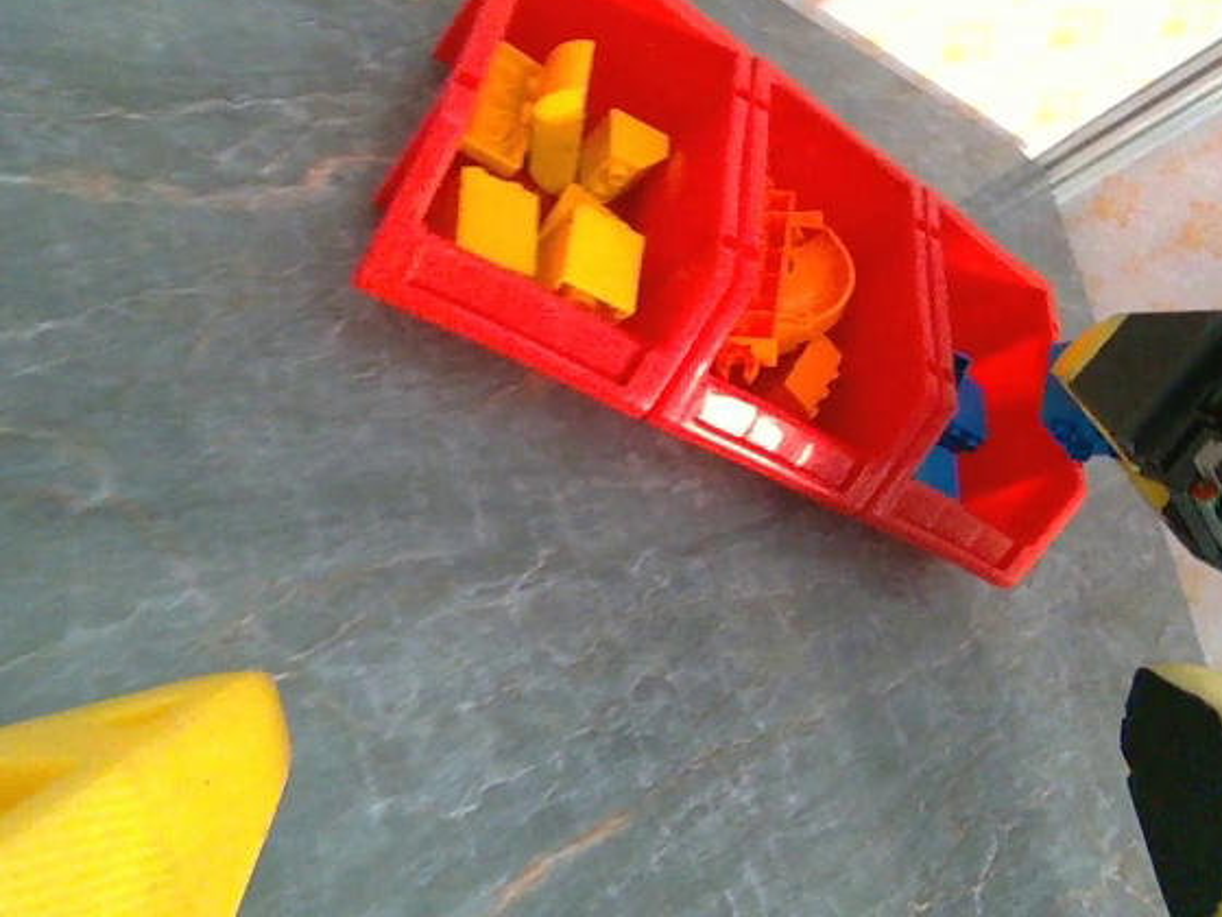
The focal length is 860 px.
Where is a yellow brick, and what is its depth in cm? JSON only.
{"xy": [496, 219], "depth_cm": 32.2}
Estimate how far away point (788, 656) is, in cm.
37.7
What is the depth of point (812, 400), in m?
0.401
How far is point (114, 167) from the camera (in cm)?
27.5
